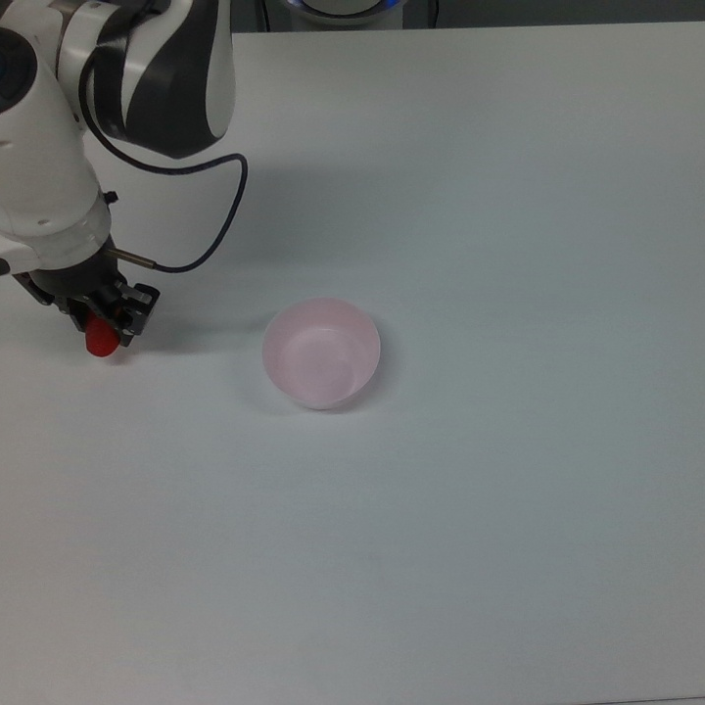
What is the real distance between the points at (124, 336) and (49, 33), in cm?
32.8
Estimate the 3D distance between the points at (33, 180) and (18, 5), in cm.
13.4
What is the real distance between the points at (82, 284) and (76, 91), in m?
0.17
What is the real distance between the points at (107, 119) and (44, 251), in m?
0.11
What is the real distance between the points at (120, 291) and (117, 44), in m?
0.23
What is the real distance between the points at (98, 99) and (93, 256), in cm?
14.2
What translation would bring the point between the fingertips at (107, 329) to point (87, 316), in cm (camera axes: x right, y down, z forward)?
-1.8, -1.3, -0.5
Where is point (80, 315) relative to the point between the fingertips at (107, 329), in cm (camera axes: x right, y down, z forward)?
-1.9, -1.3, -2.1
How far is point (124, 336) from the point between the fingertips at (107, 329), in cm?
3.2
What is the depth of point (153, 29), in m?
0.63
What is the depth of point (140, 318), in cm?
80.0
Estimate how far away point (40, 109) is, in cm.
57.2
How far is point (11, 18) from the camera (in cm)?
60.6
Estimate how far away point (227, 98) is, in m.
0.66
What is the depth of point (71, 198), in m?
0.65
